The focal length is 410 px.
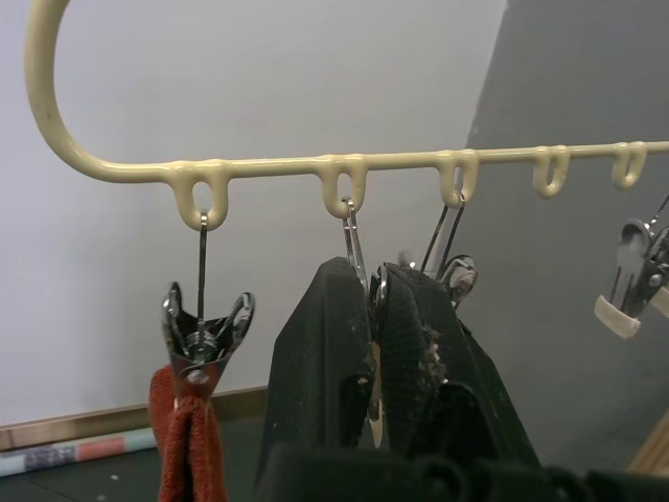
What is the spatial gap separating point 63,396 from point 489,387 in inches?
36.65

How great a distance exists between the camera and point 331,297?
77mm

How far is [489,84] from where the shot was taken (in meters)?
0.773

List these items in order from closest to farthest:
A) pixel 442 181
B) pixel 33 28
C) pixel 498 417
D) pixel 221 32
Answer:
pixel 498 417
pixel 33 28
pixel 442 181
pixel 221 32

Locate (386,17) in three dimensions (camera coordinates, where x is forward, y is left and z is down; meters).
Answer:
(0.631, -0.082, -0.362)

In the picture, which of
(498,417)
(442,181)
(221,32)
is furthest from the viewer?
(221,32)

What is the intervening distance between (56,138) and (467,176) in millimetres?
141

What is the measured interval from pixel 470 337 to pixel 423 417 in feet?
0.059

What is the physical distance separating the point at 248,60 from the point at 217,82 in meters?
0.054

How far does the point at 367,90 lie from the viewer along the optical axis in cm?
68.6

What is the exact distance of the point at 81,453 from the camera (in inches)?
33.74

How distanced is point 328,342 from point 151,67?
60.3 centimetres

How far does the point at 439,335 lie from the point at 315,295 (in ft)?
0.082

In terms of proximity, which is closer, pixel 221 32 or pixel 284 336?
pixel 284 336

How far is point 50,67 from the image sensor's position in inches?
4.25

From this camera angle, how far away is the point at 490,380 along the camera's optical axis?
67 millimetres

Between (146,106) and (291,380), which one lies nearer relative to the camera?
(291,380)

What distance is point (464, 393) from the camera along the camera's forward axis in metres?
0.063

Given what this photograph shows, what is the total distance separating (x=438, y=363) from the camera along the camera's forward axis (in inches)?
2.57

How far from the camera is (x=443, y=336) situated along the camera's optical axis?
70 mm

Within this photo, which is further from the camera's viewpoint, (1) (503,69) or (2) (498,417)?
(1) (503,69)

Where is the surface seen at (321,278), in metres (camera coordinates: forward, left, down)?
(0.086, 0.002, 0.005)

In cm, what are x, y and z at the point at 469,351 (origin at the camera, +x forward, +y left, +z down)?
(6.8, -2.3, 1.7)
